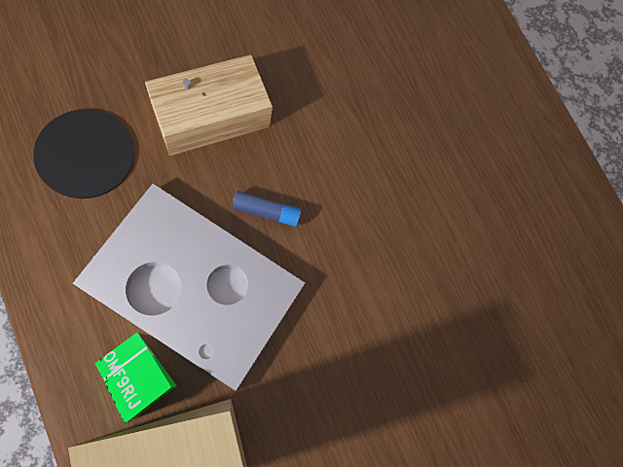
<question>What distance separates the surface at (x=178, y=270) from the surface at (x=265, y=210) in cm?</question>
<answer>10 cm</answer>
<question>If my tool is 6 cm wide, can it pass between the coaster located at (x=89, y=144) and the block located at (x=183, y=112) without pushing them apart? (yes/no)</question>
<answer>No</answer>
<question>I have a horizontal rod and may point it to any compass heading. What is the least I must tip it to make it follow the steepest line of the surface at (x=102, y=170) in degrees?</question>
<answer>0 degrees</answer>
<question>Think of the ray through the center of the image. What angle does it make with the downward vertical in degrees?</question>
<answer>17 degrees</answer>
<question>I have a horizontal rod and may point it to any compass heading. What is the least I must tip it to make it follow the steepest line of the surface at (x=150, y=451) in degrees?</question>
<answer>50 degrees</answer>
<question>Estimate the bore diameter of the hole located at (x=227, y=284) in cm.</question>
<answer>4 cm</answer>
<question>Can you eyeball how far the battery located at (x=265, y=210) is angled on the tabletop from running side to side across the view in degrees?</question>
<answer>14 degrees</answer>
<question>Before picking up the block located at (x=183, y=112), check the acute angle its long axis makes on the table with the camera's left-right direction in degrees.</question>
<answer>21 degrees</answer>
